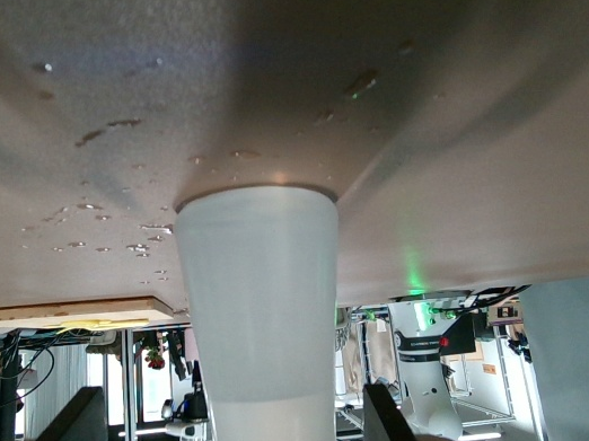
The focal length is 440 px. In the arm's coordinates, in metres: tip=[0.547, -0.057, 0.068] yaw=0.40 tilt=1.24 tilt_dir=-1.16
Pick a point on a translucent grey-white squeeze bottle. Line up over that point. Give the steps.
Translucent grey-white squeeze bottle: pixel (262, 342)
Going straight down, the gripper lands at: (225, 202)
Offset right in the picture ~ 0.011 m
Offset up in the picture ~ 0.014 m (as if seen from straight overhead; perspective puts the point's pixel below the landing spot)
Picture right, in the arm's axes = (cos(yaw), sin(yaw)) = (cos(0.40), sin(0.40)) = (0.921, 0.389)
Picture up, in the arm's axes = (-sin(yaw), cos(yaw)) = (-0.389, 0.921)
Move = offset right * picture right + offset up * picture up = 0.011 * (0.921, 0.389) + 0.014 * (-0.389, 0.921) = (0.005, 0.017) m
New position = tip + move = (0.547, -0.057) + (0.005, 0.017) = (0.552, -0.040) m
Distance to move = sqrt(0.005**2 + 0.017**2) = 0.018 m
Lined up before moving (within 0.02 m)? 0.018 < 0.02, so yes
